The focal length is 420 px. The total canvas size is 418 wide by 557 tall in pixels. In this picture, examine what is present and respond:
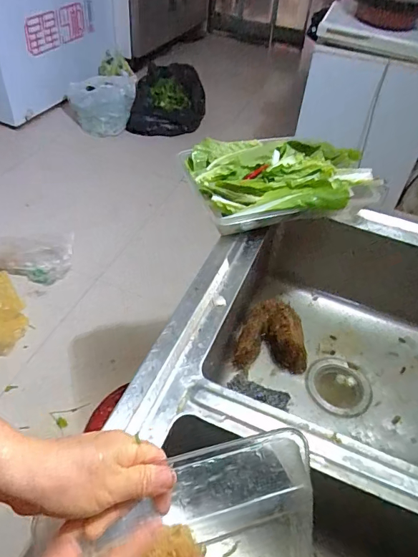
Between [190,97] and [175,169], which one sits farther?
[190,97]

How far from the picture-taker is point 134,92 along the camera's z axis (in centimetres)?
221.4

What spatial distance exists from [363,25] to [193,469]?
1588 millimetres

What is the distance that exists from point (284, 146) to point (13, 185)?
5.103 feet

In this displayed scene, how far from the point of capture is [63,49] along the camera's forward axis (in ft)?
7.274

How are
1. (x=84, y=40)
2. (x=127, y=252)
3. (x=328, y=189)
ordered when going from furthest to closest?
1. (x=84, y=40)
2. (x=127, y=252)
3. (x=328, y=189)

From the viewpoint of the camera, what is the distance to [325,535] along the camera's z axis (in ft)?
1.864

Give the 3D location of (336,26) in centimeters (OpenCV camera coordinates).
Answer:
(44.8, -88.4, 146.7)

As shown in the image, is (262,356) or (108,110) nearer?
(262,356)

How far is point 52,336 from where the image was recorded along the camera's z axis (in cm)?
140.1

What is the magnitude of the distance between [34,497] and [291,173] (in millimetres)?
583

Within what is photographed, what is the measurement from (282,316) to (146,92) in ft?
6.244

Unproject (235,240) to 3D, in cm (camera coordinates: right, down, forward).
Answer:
(4.4, -6.3, 68.6)

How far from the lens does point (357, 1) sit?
4.631ft

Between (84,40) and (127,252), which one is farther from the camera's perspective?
(84,40)

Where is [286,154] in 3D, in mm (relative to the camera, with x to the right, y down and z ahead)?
(134, -215, 725)

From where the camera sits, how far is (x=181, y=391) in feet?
1.631

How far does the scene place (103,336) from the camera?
4.676 feet

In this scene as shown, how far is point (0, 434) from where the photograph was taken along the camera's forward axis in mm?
284

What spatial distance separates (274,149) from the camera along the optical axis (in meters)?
0.717

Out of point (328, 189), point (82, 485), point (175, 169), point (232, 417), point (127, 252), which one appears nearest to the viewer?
point (82, 485)

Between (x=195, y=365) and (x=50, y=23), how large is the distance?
7.160 ft

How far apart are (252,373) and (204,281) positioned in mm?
215
